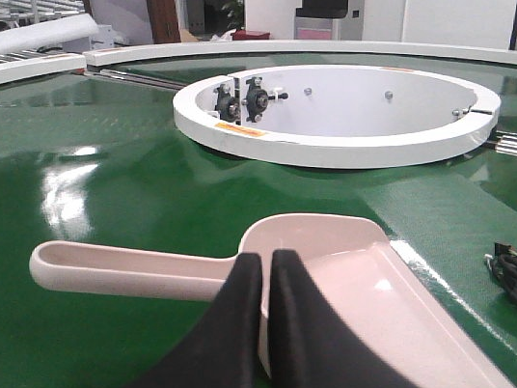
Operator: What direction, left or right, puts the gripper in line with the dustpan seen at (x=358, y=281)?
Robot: right
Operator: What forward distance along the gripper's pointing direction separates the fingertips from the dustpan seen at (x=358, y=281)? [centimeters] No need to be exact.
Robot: about 23 centimeters
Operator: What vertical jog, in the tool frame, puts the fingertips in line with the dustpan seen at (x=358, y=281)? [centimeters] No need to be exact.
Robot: 17 centimeters down
